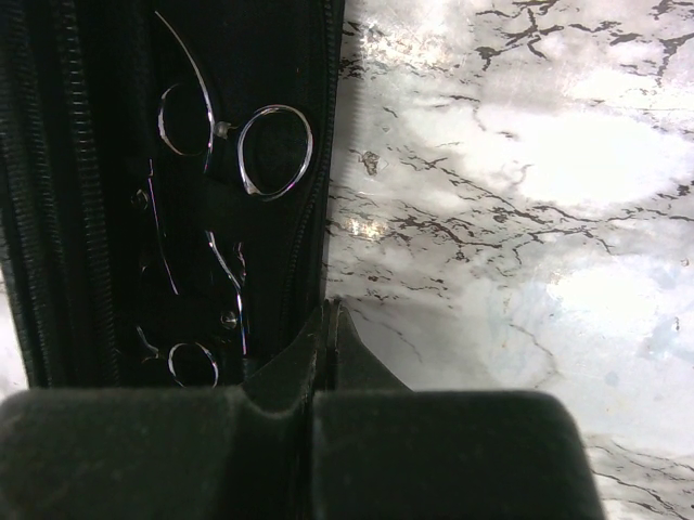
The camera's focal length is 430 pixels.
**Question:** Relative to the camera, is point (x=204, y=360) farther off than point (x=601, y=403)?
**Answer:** Yes.

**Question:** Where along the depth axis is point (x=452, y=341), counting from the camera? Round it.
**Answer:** Approximately 6in.

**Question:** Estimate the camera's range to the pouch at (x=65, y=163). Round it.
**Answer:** Roughly 5in.

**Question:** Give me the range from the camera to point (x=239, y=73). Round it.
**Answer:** I'd estimate 5in.

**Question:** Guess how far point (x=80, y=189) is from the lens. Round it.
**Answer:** The depth is 5in.

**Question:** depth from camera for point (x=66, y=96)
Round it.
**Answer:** Looks like 5in.

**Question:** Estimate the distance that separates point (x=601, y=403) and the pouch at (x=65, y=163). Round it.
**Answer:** About 7in, straight-line.

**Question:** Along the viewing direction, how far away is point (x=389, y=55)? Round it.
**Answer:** Looks like 5in.

